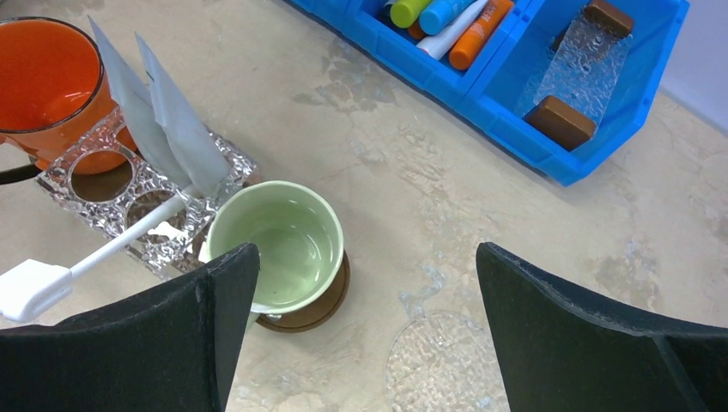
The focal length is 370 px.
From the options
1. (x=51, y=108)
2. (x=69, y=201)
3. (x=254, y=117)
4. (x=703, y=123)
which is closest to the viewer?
(x=69, y=201)

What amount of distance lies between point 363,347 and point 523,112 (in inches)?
12.13

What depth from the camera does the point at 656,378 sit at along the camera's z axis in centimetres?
5.7

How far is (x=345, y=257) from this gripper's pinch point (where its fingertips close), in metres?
0.193

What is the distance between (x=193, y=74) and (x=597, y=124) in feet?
1.404

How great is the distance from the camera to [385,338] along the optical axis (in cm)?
35.0

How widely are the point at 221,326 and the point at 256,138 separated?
0.301m

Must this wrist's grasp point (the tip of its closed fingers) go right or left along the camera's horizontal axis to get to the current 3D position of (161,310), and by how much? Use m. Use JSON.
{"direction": "left", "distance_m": 0.044}

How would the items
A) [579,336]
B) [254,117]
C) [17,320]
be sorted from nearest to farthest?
1. [579,336]
2. [17,320]
3. [254,117]

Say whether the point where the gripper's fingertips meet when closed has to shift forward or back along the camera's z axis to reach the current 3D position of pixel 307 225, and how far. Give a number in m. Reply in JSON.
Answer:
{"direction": "forward", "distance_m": 0.154}

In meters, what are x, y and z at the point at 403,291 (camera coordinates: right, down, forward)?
(0.031, 0.078, 0.366)

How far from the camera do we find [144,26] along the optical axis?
393mm

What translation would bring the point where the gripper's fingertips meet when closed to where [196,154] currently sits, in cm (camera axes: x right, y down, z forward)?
(-9.5, -4.7, 5.6)

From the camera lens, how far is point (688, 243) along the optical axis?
45.6cm

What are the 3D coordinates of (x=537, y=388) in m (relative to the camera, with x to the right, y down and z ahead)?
(0.044, 0.046, 0.096)

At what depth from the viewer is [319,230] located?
29.1 cm

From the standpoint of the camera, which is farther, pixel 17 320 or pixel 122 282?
pixel 122 282

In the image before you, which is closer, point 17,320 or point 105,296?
point 17,320

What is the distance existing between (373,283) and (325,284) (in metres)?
0.129

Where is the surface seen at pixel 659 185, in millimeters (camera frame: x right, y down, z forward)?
(371, -34, 474)

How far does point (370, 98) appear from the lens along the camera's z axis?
42.4 centimetres

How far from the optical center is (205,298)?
101 mm

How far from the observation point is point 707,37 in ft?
1.562

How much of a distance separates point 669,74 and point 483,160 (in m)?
0.346

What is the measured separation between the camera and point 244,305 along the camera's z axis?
0.133 metres

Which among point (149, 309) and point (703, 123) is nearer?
point (149, 309)

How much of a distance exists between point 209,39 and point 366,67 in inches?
6.89
